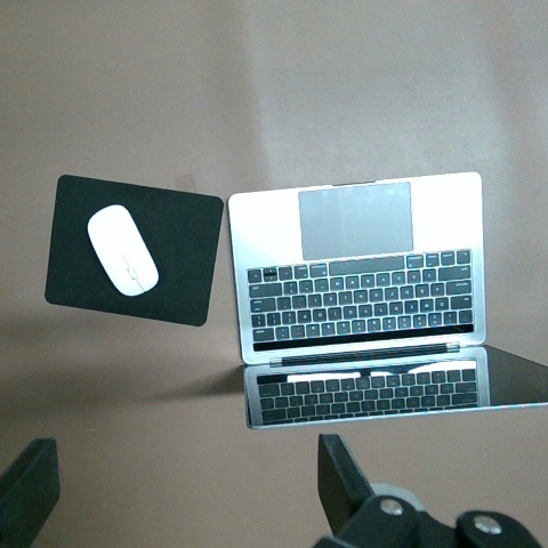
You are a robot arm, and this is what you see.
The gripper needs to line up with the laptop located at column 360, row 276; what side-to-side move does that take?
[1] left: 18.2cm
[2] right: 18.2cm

[2] right: 18.2cm

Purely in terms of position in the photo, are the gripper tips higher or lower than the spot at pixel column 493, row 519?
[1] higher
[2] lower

[1] higher

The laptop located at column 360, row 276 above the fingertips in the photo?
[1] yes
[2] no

[1] yes

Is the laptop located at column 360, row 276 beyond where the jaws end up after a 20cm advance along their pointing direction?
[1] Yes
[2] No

[1] Yes

